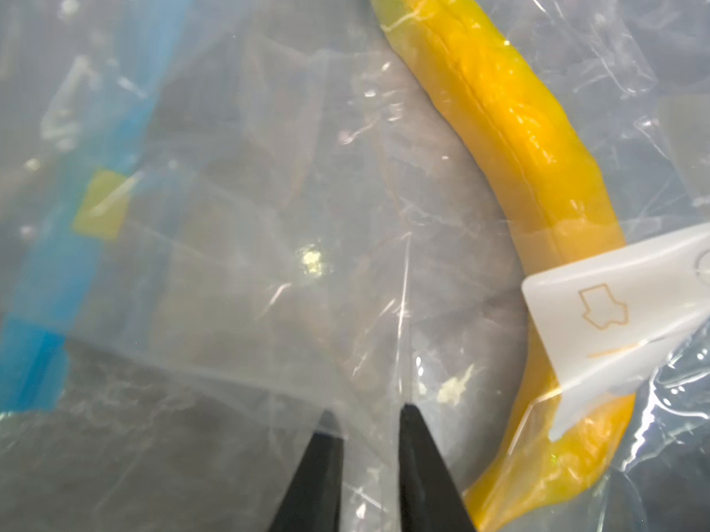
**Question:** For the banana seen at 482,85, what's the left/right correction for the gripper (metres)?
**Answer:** 0.037 metres right

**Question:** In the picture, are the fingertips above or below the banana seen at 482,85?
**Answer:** below

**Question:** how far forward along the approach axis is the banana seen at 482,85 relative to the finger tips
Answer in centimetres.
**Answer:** 7.4 centimetres

